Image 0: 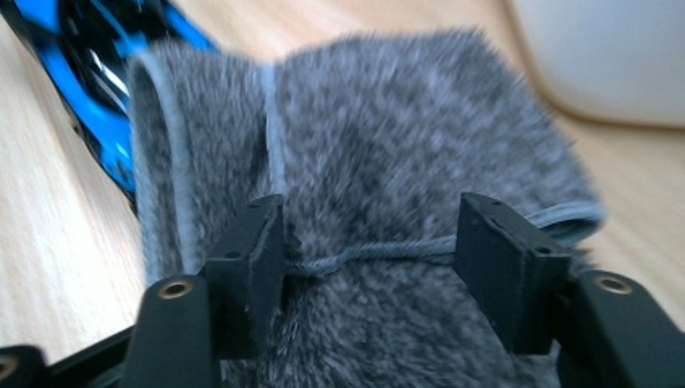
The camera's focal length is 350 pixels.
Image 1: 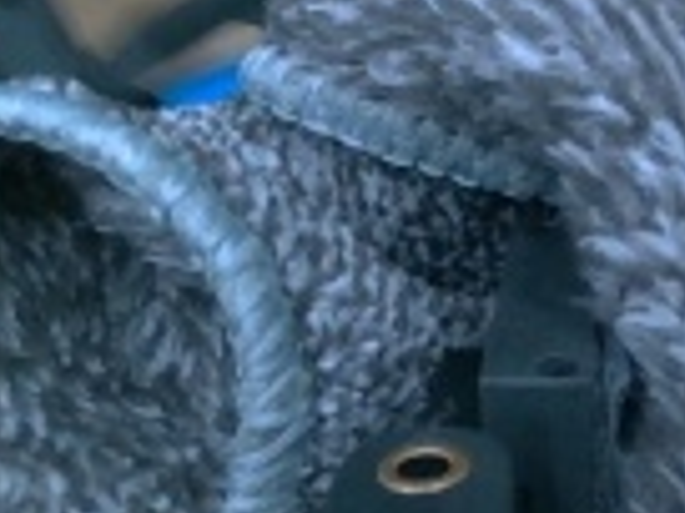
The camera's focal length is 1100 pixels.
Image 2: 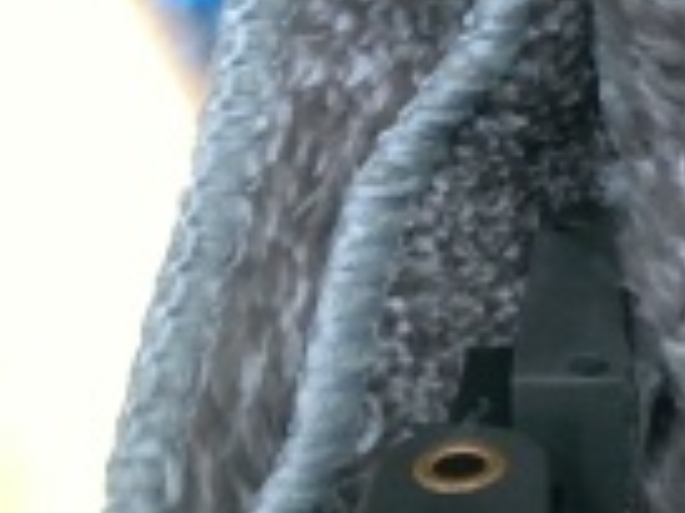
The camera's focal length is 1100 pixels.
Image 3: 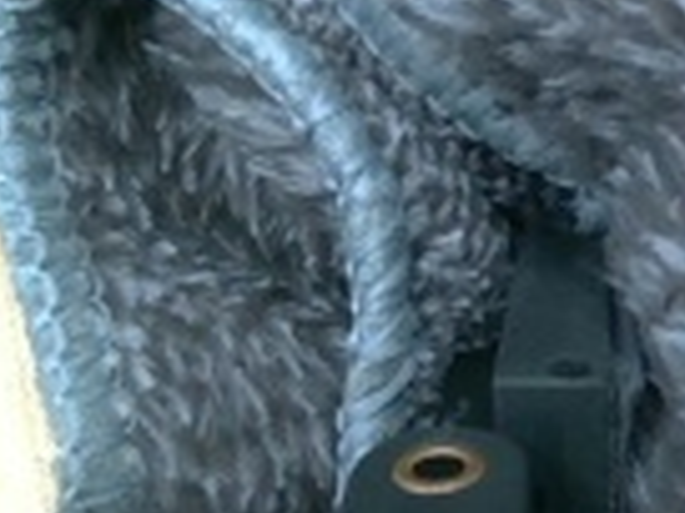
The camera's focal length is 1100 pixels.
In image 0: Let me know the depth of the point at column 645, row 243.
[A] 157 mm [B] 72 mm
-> [A]
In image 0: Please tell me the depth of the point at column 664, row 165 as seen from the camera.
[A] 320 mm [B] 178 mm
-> [B]
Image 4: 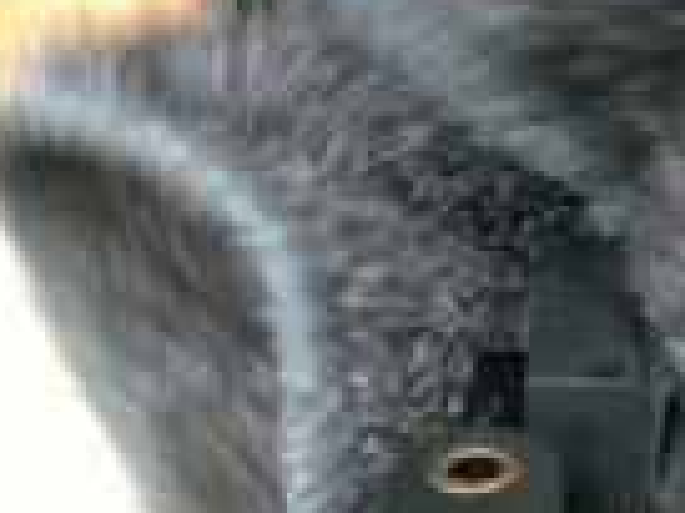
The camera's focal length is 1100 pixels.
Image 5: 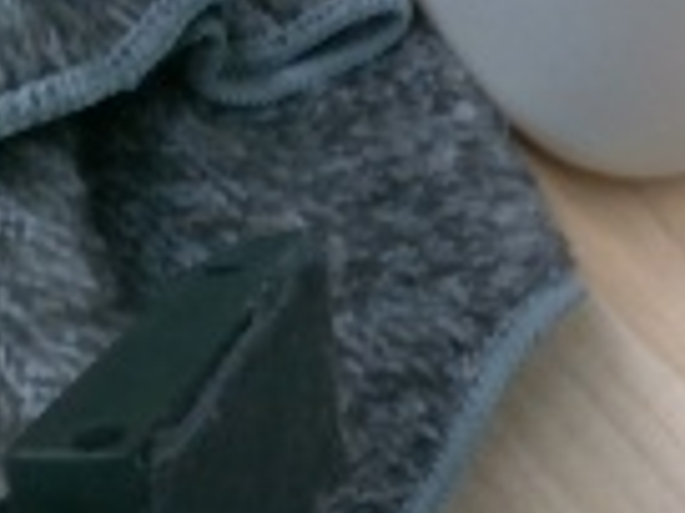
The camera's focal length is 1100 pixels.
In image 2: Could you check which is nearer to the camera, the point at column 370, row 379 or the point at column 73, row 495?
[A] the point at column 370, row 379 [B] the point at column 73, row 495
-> [A]
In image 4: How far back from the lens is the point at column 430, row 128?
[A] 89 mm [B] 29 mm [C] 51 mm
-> [A]
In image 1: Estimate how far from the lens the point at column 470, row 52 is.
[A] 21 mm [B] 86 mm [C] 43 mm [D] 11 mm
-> [B]
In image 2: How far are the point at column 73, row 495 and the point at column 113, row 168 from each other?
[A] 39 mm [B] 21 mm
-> [A]
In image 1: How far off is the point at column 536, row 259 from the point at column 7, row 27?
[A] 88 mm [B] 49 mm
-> [A]
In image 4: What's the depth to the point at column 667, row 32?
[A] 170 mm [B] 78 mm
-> [B]
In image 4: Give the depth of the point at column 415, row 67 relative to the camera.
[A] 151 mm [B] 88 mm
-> [B]
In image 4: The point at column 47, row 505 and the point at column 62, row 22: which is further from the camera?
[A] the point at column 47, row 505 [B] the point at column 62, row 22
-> [B]
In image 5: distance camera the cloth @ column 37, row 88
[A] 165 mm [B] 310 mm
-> [A]
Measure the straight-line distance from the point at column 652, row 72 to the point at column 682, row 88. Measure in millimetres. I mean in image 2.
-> 3 mm
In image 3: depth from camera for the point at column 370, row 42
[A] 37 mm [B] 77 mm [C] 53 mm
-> [B]
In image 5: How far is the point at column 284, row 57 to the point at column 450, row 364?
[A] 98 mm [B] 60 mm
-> [B]
